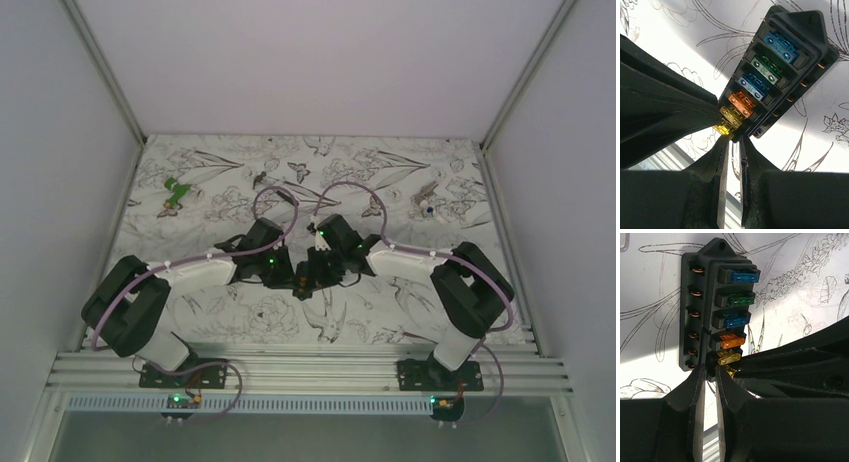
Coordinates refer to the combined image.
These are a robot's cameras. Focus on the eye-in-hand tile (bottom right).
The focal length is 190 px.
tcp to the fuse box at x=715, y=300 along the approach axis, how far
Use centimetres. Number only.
1.9

